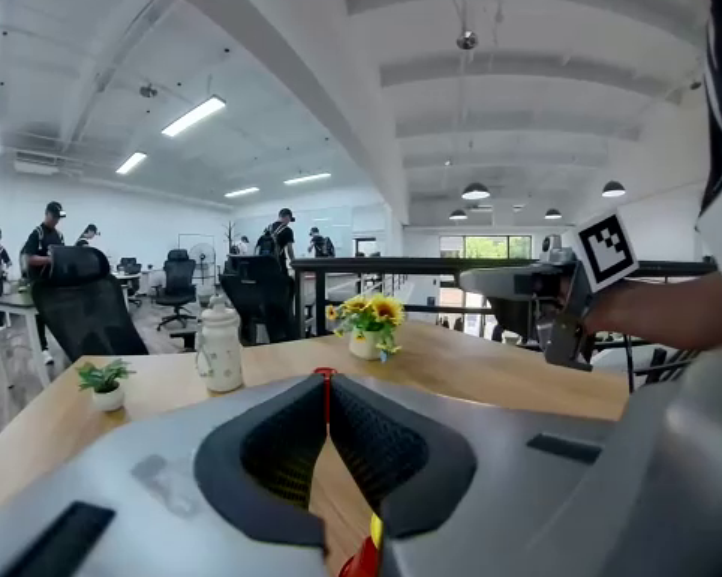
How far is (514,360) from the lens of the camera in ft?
1.885

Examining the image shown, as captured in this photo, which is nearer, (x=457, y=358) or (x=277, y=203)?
(x=457, y=358)

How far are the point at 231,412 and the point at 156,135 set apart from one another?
5.537 m

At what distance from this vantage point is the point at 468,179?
5.252 metres

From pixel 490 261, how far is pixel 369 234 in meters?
4.670

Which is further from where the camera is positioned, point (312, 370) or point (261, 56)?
point (261, 56)

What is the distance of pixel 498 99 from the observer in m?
2.832

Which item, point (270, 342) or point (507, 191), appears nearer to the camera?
point (270, 342)

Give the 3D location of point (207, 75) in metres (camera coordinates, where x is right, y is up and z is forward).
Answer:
(-1.966, 2.868, 1.829)

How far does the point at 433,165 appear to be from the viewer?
4.887 metres

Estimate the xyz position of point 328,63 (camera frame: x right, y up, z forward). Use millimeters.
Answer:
(-167, 1606, 1168)

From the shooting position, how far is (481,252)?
5.800m

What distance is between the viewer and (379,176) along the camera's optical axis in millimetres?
3005

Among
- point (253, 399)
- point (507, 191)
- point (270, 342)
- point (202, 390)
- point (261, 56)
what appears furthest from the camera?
point (507, 191)

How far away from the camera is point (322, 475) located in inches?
9.75

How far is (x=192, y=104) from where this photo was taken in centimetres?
220.0

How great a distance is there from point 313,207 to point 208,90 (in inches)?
141.36

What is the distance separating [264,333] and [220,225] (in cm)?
534.1

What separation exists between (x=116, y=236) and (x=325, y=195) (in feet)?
16.511

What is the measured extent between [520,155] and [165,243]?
8.546 m

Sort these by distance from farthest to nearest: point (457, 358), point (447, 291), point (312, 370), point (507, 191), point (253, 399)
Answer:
1. point (447, 291)
2. point (507, 191)
3. point (457, 358)
4. point (312, 370)
5. point (253, 399)

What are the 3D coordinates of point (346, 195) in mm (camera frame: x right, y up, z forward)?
(-315, 2331, 5398)

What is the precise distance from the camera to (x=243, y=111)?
278.9cm
